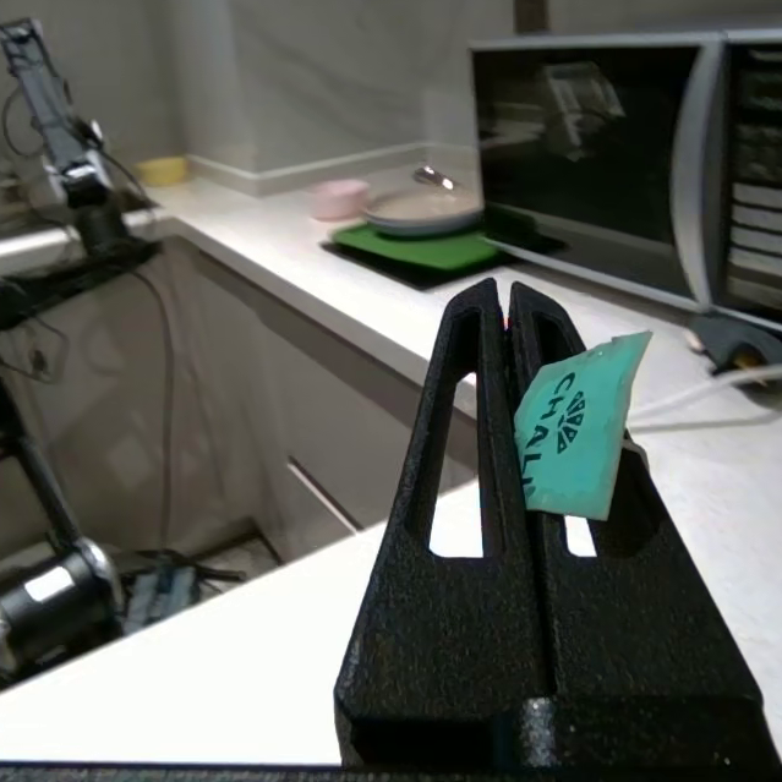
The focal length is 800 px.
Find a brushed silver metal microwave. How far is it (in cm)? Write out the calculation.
Position in the image: (747, 168)
Edges: (753, 19), (775, 331)
Size in the image = √((775 - 753)² + (331 - 19)²) = 313 px
Real size ≈ 26.6 cm
Depth = focal length × real size / size in the image = 800 × 26.6 / 313 = 68.0 cm
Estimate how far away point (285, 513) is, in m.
1.550
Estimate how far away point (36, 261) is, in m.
1.381
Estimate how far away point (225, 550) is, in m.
1.839
